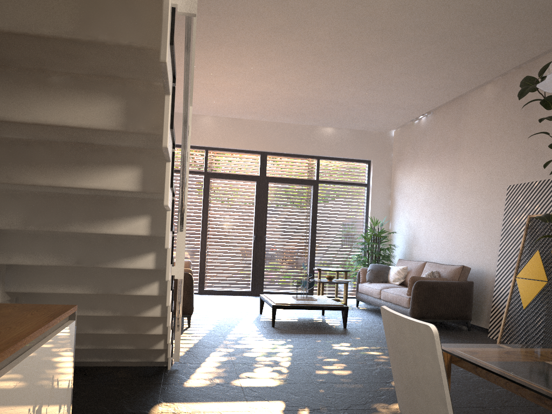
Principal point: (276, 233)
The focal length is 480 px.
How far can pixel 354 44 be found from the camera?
5.46 m

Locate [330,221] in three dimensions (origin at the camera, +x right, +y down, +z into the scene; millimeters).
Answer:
(1128, -250, 9941)

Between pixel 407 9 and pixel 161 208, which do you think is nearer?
pixel 161 208

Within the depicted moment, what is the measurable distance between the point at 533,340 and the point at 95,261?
15.7 feet

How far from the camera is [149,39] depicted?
4.22 ft

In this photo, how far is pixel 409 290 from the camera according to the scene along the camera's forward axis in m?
6.71

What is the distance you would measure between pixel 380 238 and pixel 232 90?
401 centimetres

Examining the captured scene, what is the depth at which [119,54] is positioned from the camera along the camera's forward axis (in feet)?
4.40

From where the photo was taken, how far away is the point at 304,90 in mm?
7228

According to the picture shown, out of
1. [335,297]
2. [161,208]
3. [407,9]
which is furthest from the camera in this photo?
[335,297]

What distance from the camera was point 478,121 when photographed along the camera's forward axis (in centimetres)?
709

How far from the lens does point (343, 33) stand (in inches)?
204

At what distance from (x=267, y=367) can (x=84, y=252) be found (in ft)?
7.74

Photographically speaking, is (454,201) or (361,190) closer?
(454,201)

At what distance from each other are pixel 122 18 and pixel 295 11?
3876 millimetres

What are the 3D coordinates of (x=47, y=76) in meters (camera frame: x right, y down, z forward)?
(-0.72, -0.50, 1.51)

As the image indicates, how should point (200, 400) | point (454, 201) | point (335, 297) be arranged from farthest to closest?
point (335, 297) > point (454, 201) > point (200, 400)

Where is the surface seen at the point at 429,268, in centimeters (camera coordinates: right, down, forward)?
(240, 54, 743)

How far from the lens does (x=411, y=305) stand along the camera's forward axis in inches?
258

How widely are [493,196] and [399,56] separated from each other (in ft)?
7.91

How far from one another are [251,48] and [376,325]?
4.05m

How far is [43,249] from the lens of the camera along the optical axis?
7.64 ft
